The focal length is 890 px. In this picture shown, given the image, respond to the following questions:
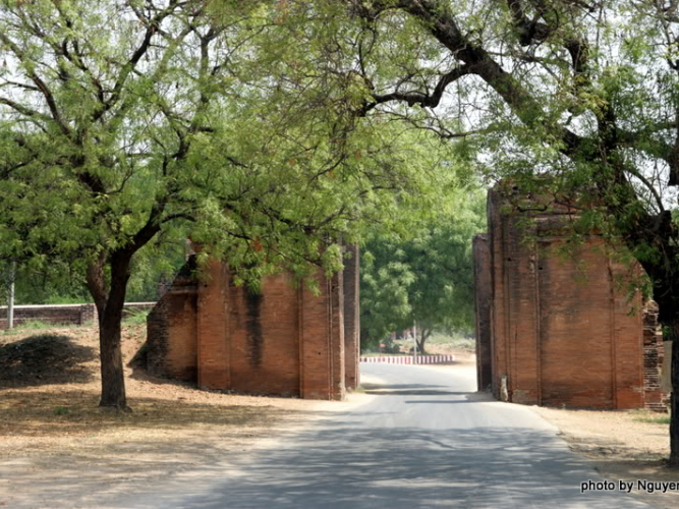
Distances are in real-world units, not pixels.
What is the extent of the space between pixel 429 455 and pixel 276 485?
3552 mm

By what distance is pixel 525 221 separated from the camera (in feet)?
46.5

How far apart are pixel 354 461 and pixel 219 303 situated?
44.1 ft

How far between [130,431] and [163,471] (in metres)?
4.93

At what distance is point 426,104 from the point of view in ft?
46.7

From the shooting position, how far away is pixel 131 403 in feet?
70.5

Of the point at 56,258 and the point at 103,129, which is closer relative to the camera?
the point at 103,129

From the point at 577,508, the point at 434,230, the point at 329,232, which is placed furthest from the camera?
the point at 434,230

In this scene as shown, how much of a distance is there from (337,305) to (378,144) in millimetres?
9875

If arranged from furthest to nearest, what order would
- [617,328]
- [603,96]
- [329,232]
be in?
[617,328] → [329,232] → [603,96]

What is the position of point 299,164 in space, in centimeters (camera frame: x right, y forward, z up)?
(-69, 1546, 157)

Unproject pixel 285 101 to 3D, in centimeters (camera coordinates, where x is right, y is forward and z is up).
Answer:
(-86, 1420, 245)

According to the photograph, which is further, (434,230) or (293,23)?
(434,230)

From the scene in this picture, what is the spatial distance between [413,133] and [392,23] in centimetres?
603

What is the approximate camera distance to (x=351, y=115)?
46.2 feet

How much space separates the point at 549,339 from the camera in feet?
80.4

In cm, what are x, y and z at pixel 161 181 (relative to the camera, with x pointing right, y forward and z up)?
(-332, 1656, 136)

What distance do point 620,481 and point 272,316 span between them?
15.4 meters

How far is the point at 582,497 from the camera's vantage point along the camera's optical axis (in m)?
10.1

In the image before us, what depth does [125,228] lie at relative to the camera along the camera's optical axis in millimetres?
16615

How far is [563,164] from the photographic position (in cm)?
1295

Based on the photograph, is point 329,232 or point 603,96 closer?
point 603,96

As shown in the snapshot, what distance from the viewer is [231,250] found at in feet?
64.6
